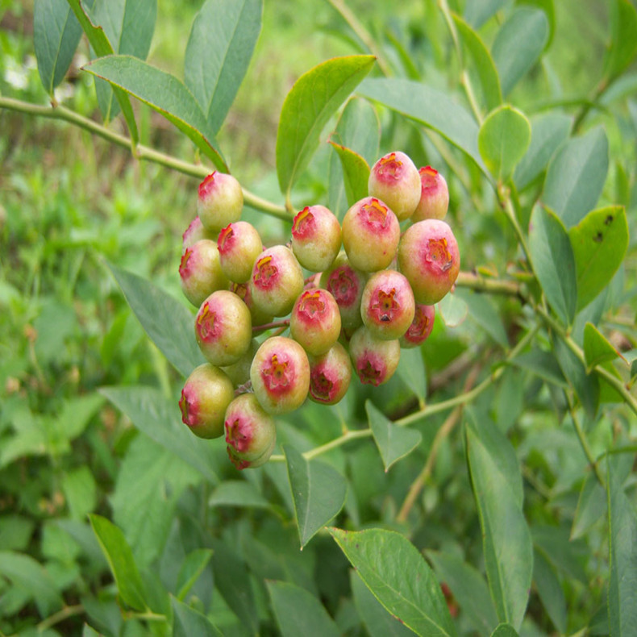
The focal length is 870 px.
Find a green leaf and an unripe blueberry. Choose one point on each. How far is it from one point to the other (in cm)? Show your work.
Green leaf: pixel (501, 533), depth: about 13.7 cm
Unripe blueberry: pixel (429, 260), depth: about 12.4 cm
Offset across the image: about 4.4 cm
Depth offset = 13.7 - 12.4 = 1.3 cm
Total distance = sqrt(offset across the image^2 + depth offset^2) = sqrt(4.4^2 + 1.3^2) = 4.6 cm
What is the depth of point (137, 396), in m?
0.170
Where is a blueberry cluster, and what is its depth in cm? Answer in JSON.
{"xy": [314, 304], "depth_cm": 12.1}
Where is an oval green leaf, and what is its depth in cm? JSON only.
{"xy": [314, 112], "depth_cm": 14.0}
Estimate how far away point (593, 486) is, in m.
0.166
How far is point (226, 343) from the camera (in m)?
0.123
